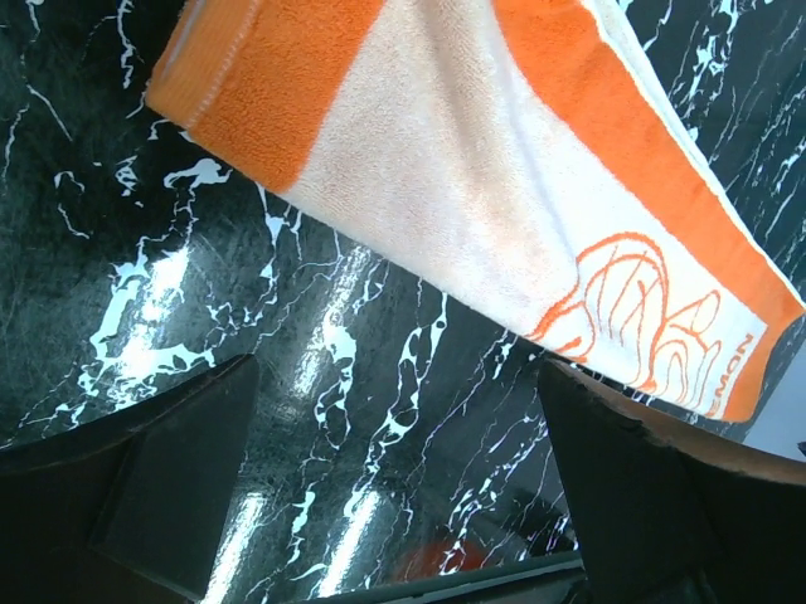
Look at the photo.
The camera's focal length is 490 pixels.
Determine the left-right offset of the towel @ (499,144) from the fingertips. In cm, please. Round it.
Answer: 4 cm to the right
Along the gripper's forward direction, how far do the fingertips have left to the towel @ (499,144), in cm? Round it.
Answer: 12 cm
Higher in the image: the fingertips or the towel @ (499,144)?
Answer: the towel @ (499,144)
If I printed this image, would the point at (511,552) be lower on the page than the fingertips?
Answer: yes
